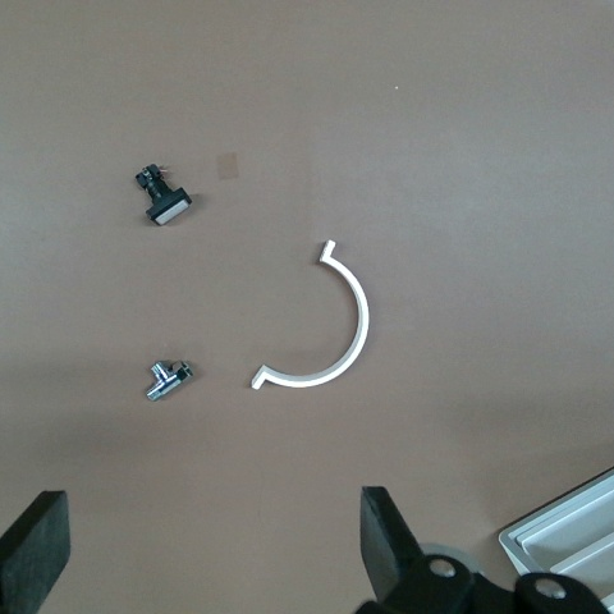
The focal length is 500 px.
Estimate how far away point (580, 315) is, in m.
0.592
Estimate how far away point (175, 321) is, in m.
0.597
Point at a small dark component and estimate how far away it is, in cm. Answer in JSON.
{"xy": [169, 201], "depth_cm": 56.1}
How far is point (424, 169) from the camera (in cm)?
57.8
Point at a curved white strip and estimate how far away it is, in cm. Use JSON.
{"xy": [265, 374], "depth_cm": 58.5}
